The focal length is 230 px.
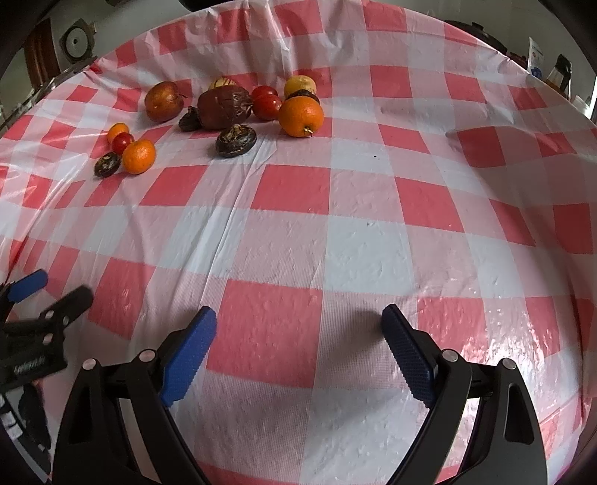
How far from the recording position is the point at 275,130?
23.4cm

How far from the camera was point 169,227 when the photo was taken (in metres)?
0.159

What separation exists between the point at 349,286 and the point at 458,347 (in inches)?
3.26

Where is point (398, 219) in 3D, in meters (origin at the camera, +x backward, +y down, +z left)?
(-0.159, -0.021, -0.074)

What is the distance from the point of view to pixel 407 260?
140 mm

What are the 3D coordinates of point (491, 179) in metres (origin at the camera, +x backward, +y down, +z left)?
(-0.190, -0.080, -0.226)

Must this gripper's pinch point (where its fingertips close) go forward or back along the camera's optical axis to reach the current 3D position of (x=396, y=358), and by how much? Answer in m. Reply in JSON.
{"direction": "back", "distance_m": 0.038}

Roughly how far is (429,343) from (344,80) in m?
0.332

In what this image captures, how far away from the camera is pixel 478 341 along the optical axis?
106 mm

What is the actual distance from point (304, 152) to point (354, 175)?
5.4 cm

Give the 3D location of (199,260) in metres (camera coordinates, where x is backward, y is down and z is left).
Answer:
(-0.143, 0.008, 0.066)

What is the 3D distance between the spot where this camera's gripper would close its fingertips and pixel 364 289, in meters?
0.040

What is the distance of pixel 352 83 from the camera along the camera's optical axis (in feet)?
0.850

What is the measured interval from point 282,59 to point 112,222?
0.960 feet

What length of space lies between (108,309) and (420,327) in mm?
210

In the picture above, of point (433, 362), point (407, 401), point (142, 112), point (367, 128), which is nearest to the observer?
point (433, 362)

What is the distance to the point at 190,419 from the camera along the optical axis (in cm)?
8.8

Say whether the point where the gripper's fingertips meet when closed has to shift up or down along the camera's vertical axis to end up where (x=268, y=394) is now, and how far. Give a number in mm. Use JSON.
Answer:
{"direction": "down", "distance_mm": 38}

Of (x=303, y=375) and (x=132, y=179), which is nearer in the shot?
(x=303, y=375)

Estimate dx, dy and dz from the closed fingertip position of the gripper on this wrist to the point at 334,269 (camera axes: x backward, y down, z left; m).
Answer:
(-0.009, -0.023, -0.020)

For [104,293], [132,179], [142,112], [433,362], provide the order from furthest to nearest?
[142,112] > [132,179] > [104,293] > [433,362]

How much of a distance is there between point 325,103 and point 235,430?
1.166 ft

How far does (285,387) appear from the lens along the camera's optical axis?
102mm

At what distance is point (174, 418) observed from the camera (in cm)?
8.7

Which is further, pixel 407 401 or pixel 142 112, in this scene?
pixel 142 112

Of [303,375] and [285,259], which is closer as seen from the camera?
[303,375]

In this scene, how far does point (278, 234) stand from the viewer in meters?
0.153
